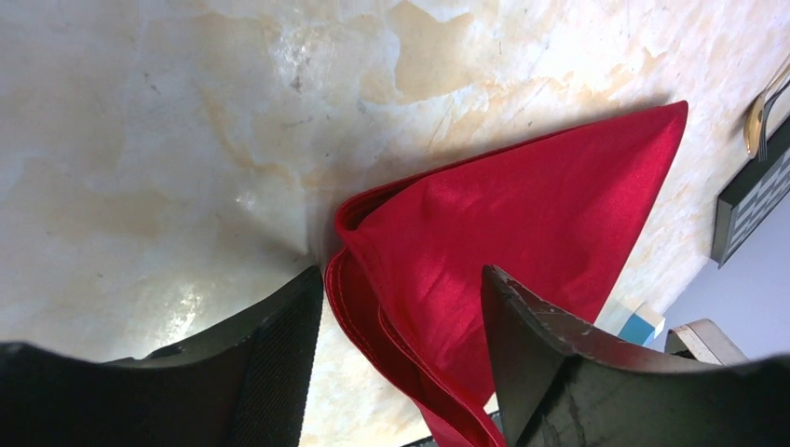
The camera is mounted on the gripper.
Which side of the fingers is the cloth at (536, 209) on, and how far over (centimetres)? No need to be exact. Answer in JSON. Use signs: + is left. Answer: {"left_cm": -7}
